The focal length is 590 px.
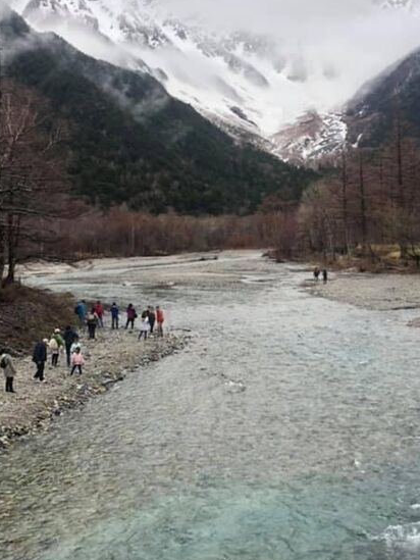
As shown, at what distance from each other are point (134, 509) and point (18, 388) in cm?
1089

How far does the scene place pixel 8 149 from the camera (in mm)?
35012

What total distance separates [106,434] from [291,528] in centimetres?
732

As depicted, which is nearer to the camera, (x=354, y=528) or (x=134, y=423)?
(x=354, y=528)

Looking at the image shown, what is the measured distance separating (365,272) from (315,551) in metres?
62.9

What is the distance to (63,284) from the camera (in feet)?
246

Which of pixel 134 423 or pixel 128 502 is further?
pixel 134 423

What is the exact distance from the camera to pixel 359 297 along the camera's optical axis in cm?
4573

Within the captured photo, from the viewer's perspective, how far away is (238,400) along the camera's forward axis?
1960 centimetres

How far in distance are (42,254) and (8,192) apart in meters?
10.00

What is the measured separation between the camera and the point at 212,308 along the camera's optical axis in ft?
148

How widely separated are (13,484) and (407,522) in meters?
8.41

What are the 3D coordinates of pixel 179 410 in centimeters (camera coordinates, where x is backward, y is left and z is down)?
(-1874, 93, 411)

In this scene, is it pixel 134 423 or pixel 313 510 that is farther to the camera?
pixel 134 423

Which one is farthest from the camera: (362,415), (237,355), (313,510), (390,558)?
(237,355)

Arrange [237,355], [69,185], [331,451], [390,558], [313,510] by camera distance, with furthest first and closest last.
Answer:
[69,185] > [237,355] > [331,451] > [313,510] > [390,558]

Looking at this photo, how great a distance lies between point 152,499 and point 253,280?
2353 inches

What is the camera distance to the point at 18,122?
38.9 meters

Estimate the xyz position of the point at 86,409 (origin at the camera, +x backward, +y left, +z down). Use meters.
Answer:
(-19.45, 3.98, 4.19)

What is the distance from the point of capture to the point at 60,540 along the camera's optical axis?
10864mm

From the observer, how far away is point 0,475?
1394 cm

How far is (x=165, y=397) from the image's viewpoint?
2044 centimetres

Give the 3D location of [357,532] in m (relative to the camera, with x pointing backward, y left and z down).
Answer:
(-10.48, -2.64, 4.52)
